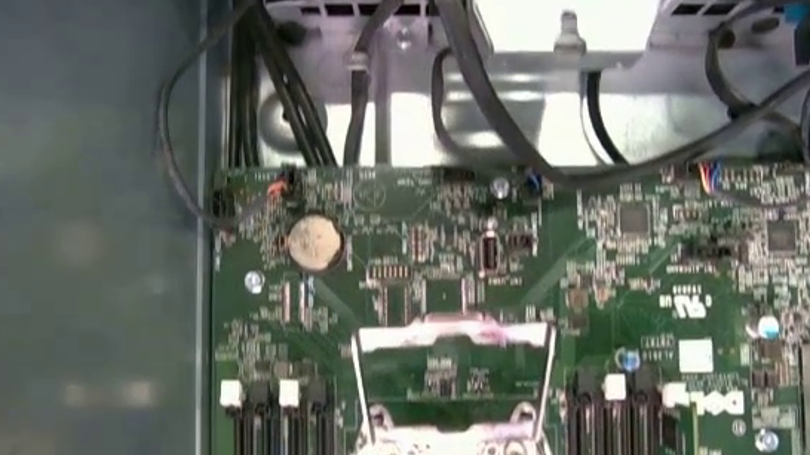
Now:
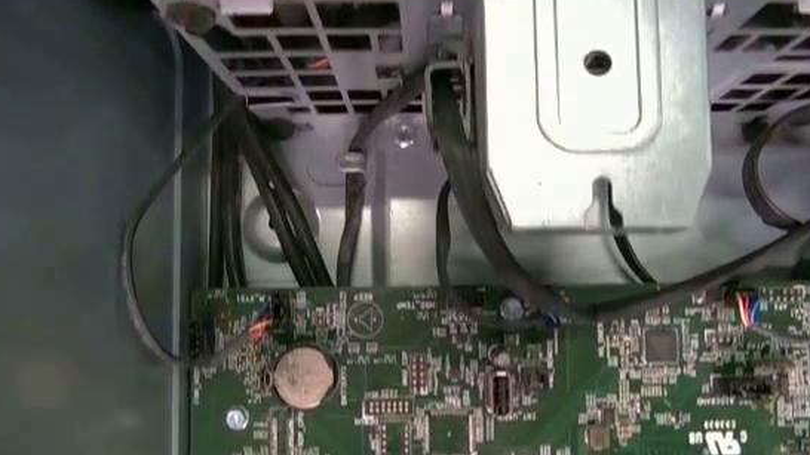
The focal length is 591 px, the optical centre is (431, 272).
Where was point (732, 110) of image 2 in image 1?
[698, 13]
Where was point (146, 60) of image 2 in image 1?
out of view
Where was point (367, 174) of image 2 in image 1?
[370, 73]
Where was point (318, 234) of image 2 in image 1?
[327, 128]
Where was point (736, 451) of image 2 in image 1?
[702, 313]
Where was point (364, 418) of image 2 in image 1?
[367, 282]
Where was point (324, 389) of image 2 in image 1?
[332, 252]
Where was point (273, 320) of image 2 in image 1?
[288, 185]
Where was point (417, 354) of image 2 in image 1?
[416, 225]
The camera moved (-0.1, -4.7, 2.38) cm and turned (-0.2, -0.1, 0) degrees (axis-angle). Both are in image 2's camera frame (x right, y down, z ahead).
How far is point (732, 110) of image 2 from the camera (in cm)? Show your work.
Same point in image 1: (698, 13)
Lens distortion: small
With the camera's turn undone = (698, 13) rotated by (0.2, 0.1, 0) degrees = (700, 10)
Parallax in y = 10 - 110 = -100 px
Pixels from centre = 10 - 272 = -262 px
Depth = (focal length * move down - pixels from centre * move ahead) / parallax = (591 * (-4.7) - (-262) * 2.38) / (-100) = (-2777.7 - (-623.56)) / (-100) = -2154.14 / (-100) = 21.5 cm
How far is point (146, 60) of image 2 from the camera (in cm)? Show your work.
Same point in image 1: out of view, so can't triangulate
Estimated depth ≈ 17.6 cm
